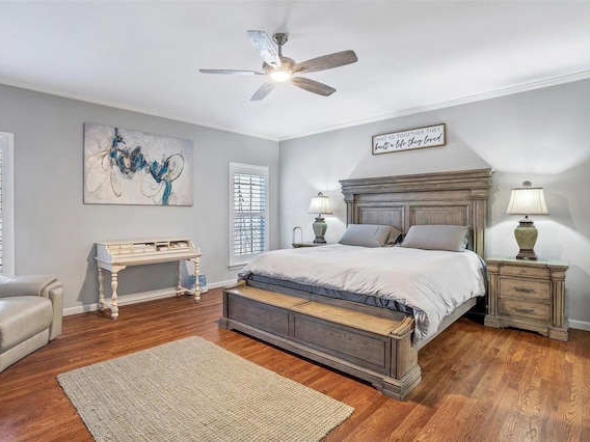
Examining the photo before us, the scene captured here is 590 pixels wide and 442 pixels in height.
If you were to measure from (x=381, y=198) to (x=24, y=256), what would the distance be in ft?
14.9

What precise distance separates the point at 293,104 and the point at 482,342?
3.52 metres

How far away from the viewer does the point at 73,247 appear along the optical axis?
4.08m

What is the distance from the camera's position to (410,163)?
186 inches

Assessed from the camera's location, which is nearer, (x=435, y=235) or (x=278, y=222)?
(x=435, y=235)

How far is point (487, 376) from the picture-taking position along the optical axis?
8.26 feet

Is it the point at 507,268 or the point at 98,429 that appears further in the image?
the point at 507,268

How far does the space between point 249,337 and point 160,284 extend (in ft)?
7.19

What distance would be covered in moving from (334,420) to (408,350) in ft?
2.40

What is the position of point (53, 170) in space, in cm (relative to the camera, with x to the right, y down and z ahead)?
(-287, -60, 392)

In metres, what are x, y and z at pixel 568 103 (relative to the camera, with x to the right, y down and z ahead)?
(2.92, -1.26, 3.56)

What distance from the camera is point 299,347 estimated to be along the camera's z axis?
112 inches

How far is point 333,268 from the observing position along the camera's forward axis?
115 inches

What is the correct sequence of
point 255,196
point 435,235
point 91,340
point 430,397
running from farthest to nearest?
point 255,196 → point 435,235 → point 91,340 → point 430,397

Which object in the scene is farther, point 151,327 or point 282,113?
point 282,113

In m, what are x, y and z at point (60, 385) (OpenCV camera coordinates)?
(-1.67, 1.18, 2.36)

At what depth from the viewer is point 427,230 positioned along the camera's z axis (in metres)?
4.10

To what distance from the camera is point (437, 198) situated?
4343mm

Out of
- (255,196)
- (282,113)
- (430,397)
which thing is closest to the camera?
(430,397)

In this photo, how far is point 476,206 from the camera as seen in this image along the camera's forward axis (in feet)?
13.2

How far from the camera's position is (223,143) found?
5.59 metres

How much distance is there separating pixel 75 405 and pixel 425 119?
4.79 m

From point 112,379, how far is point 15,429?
0.61 meters
